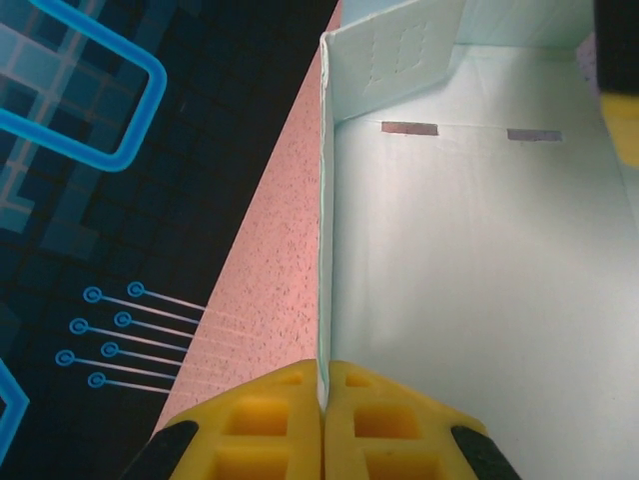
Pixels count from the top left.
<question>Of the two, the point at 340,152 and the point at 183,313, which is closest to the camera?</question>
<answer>The point at 340,152.</answer>
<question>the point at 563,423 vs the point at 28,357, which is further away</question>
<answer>The point at 28,357.</answer>
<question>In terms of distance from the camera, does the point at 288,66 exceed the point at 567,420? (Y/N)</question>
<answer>Y.</answer>
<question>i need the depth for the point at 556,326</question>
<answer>0.128 m.</answer>
